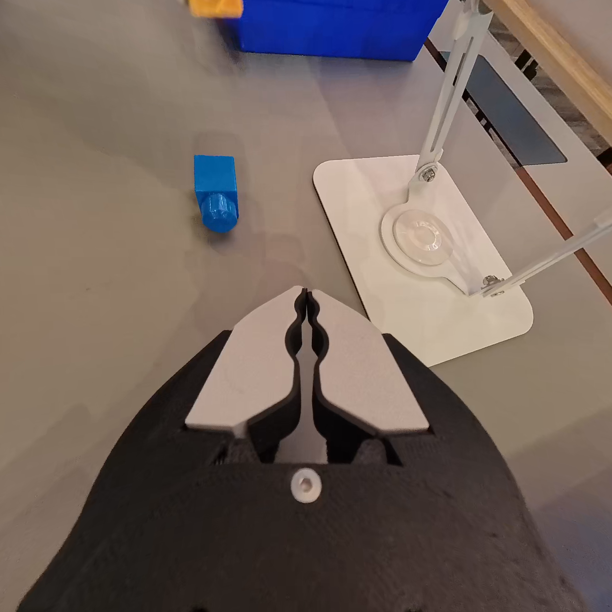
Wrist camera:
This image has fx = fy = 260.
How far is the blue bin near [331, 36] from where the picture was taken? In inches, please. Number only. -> 13.1
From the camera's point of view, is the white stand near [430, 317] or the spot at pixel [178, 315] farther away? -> white stand near [430, 317]
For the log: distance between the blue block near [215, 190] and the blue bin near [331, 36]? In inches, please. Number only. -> 12.2
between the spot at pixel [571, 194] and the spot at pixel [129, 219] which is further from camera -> spot at pixel [571, 194]
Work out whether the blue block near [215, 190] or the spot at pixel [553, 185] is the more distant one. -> spot at pixel [553, 185]
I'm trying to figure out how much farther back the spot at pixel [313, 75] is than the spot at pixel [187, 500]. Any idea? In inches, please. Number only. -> 11.2
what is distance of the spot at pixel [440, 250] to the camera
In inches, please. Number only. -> 9.6
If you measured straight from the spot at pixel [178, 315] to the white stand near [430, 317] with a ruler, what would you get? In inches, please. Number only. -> 8.1
